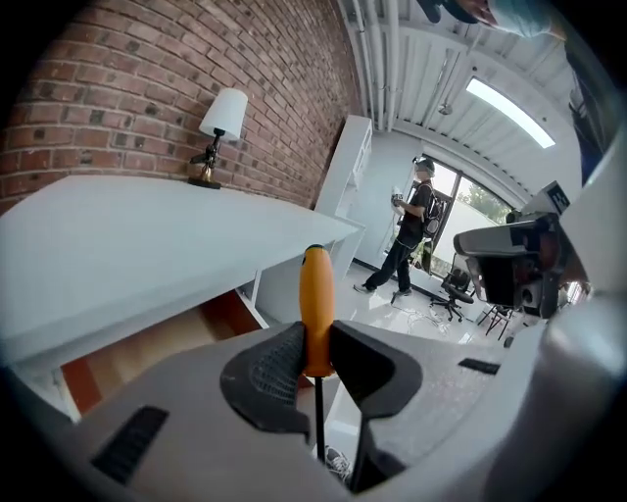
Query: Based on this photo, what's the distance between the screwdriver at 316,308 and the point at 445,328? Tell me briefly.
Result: 2.41 meters or so.
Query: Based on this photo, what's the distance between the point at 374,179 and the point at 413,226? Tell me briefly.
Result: 1.64 meters or so.
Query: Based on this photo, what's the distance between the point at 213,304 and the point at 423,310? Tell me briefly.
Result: 2.52 meters or so.
